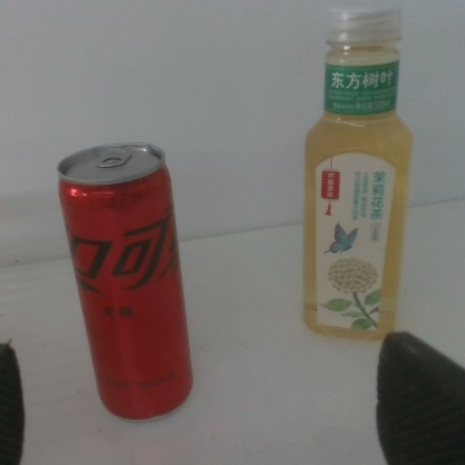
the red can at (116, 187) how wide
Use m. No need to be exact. Roughly 0.05 meters
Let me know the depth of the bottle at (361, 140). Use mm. Roughly 325 millimeters
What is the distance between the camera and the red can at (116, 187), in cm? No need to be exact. Roughly 26 centimeters
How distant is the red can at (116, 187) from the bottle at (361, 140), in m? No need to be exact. Roughly 0.15 meters
